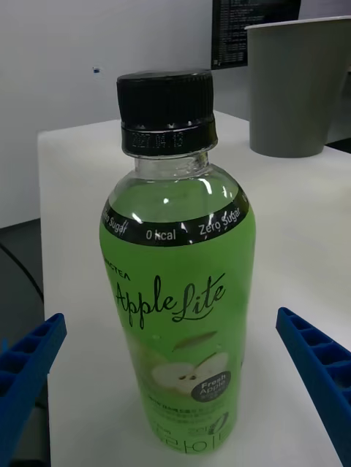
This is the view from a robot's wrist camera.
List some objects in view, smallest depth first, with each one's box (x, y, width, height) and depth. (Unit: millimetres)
- green plastic bottle: [99, 71, 156, 383], 90 mm
- gray cup: [247, 17, 104, 141], 484 mm
- black monitor: [211, 0, 90, 69], 1455 mm

